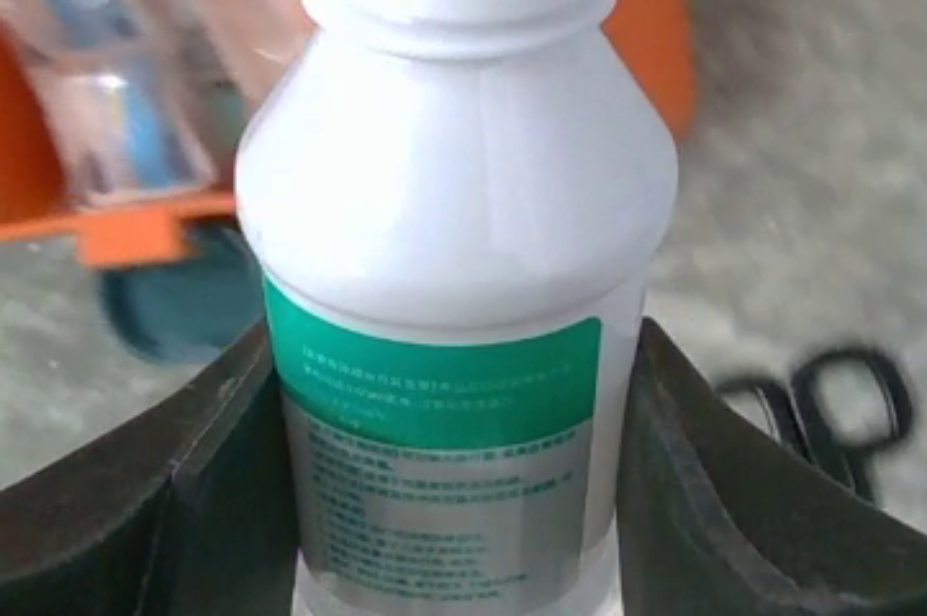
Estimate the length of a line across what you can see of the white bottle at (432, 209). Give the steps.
Physical size ~ 4.1 cm
Edge pixels: (240, 209), (671, 209)
Apparent size = 671 - 240 = 431 px
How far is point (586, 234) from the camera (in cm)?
10.0
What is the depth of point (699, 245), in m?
0.324
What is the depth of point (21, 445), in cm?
42.7
